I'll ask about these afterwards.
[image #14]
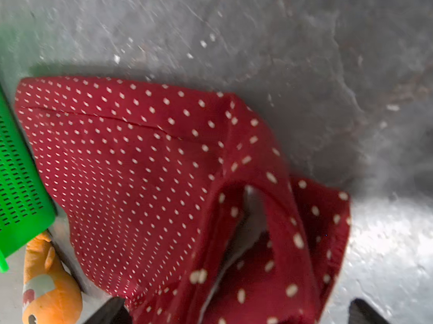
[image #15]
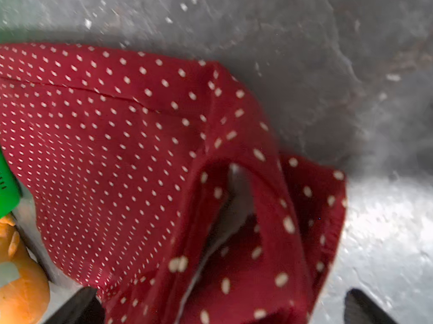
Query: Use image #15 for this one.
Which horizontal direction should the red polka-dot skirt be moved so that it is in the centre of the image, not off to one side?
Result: right
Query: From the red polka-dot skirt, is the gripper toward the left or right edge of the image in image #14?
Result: right
